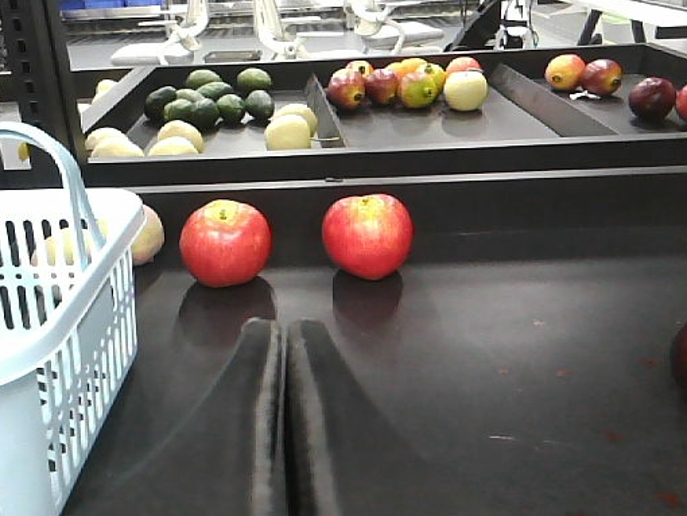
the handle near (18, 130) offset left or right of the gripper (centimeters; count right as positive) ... -16.1
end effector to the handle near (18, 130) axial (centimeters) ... 30.8
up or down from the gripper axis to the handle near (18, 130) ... down
